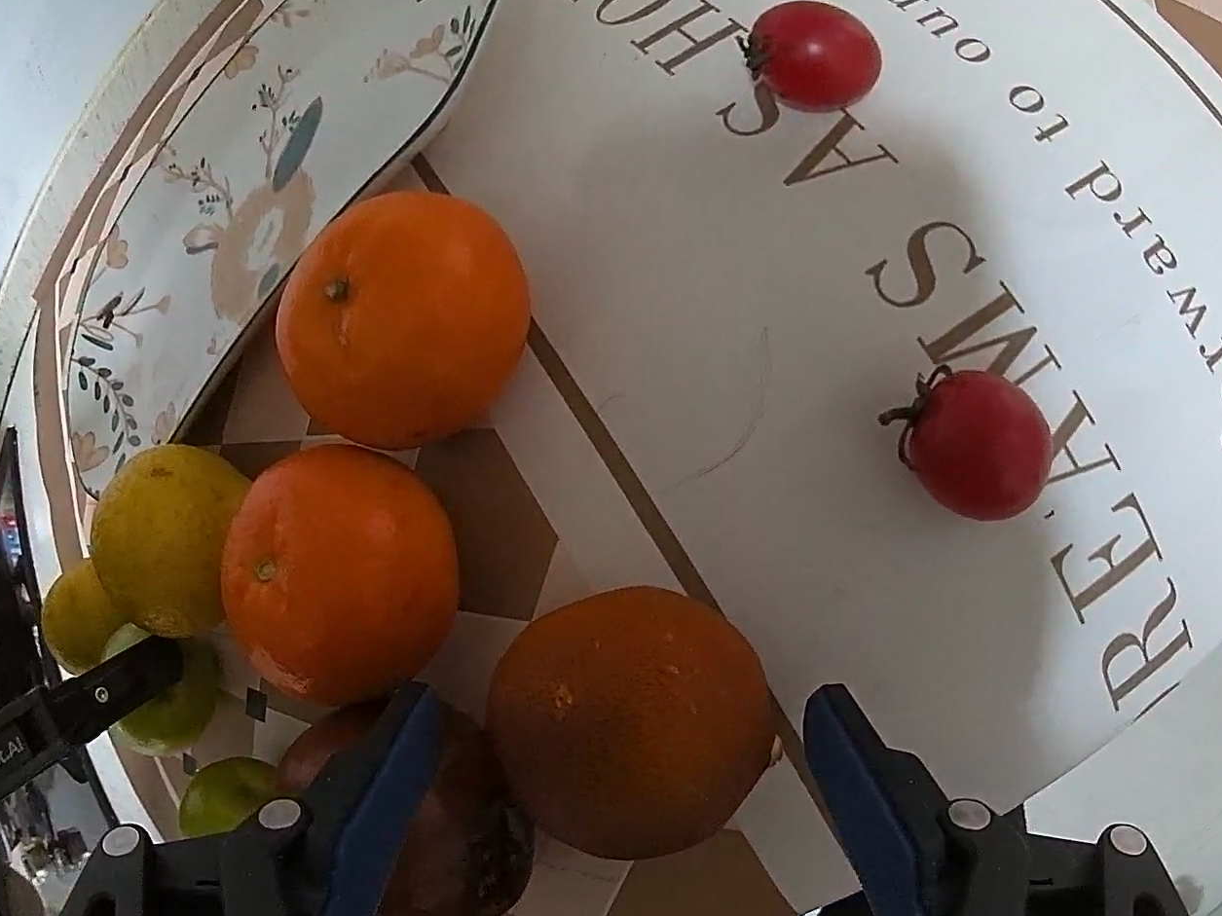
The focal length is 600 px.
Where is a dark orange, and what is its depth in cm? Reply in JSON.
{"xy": [626, 720], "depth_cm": 9.0}
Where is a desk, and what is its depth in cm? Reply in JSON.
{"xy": [966, 612], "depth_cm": 11.8}
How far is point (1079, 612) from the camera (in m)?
0.109
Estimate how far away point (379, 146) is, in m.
0.152
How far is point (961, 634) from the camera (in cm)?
11.9
